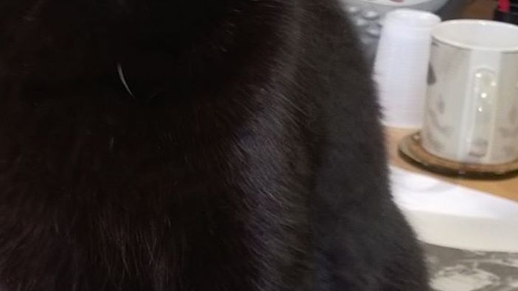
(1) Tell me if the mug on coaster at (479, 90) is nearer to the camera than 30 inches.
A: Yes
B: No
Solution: B
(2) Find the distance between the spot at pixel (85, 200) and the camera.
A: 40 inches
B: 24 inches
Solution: A
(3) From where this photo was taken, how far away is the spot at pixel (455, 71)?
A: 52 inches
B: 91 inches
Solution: A
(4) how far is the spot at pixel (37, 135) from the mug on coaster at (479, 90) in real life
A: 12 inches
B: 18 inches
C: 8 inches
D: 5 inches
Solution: B
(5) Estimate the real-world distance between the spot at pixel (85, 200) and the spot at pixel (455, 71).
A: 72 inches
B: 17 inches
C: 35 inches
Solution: B
